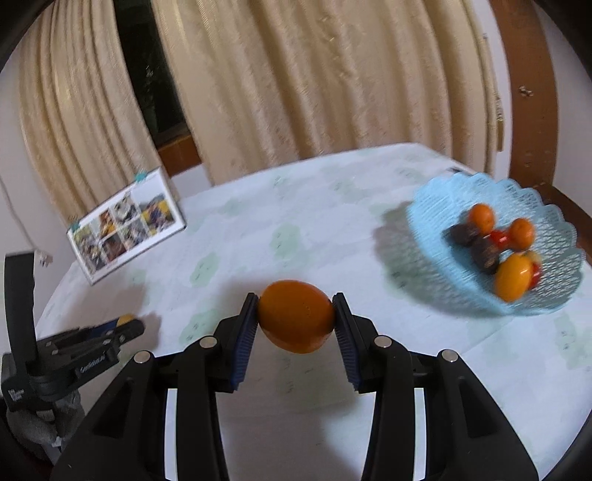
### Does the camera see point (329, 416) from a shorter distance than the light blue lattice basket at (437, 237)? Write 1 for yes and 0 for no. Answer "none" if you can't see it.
1

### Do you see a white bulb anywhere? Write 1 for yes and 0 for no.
0

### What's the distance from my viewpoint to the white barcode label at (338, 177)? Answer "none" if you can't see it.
none

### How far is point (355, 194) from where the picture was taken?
36.5cm

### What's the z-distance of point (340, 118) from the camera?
65.9cm

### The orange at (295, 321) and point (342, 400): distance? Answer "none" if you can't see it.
9.3cm

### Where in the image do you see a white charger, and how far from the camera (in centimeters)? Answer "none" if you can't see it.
none

